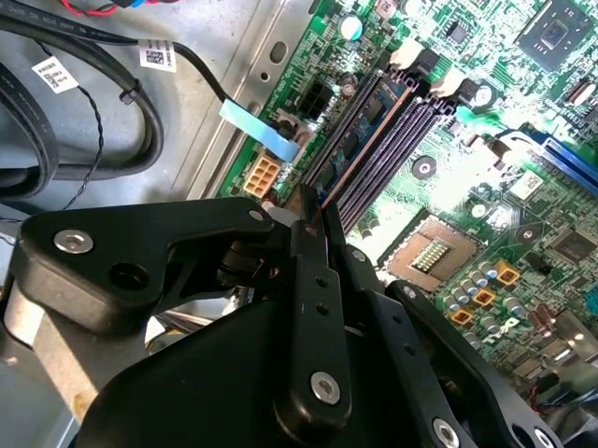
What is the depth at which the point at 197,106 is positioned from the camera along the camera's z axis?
0.174 m

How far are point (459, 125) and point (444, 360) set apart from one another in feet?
0.367

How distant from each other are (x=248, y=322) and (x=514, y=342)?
0.234m

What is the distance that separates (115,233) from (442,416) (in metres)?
0.074

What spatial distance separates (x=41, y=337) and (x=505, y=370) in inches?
11.19

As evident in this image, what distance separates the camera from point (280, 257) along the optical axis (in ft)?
0.374

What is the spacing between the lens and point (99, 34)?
0.460 ft

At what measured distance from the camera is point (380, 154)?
168mm

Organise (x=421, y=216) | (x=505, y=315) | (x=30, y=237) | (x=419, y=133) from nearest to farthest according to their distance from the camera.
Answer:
(x=30, y=237)
(x=419, y=133)
(x=421, y=216)
(x=505, y=315)

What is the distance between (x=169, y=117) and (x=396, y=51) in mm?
106

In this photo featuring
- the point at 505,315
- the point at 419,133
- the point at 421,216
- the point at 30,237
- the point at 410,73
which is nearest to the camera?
the point at 30,237

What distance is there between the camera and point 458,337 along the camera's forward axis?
104mm

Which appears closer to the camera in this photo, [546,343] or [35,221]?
[35,221]

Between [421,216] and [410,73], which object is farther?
[421,216]

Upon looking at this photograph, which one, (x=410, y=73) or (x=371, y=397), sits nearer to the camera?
(x=371, y=397)

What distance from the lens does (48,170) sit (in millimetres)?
158

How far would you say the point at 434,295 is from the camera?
8.60 inches

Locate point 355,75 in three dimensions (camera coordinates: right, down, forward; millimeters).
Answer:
(24, -62, 155)

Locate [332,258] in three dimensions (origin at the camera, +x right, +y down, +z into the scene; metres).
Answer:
(0.011, 0.012, 0.125)

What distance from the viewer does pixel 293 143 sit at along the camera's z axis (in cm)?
14.8

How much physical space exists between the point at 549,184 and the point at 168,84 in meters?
0.192

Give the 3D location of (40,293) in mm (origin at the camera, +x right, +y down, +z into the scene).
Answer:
(-47, 13, 67)

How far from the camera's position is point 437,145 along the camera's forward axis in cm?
17.3
